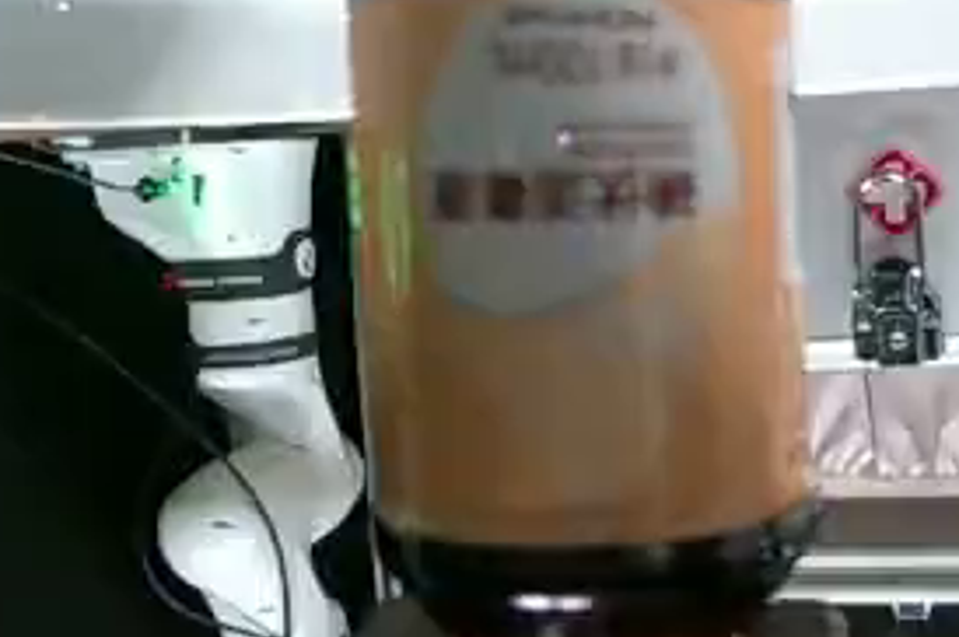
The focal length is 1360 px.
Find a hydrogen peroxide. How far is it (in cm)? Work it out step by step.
Position in the image: (579, 274)
Opposite edges: (372, 436), (799, 420)
Span in pixels = sqrt((799 - 372)^2 + (436 - 420)^2) = 427 px
Real span ≈ 3.8 cm
Distance = focal length * real span / span in pixels = 1360 * 3.8 / 427 = 12.1 cm
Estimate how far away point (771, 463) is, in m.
0.122
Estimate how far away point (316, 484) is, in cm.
124.6
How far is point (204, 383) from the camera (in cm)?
120.2
